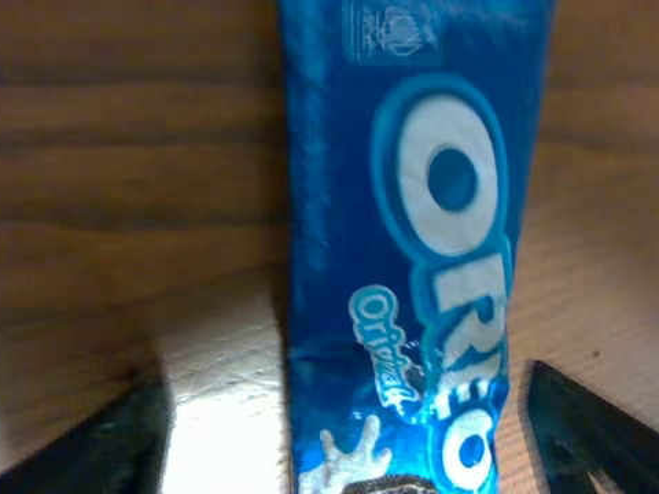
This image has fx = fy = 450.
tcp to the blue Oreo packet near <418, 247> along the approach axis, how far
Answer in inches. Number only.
0.3

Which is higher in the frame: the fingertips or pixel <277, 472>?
the fingertips

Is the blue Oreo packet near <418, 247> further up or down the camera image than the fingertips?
up

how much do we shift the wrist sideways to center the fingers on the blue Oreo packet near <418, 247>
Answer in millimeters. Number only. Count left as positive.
-16

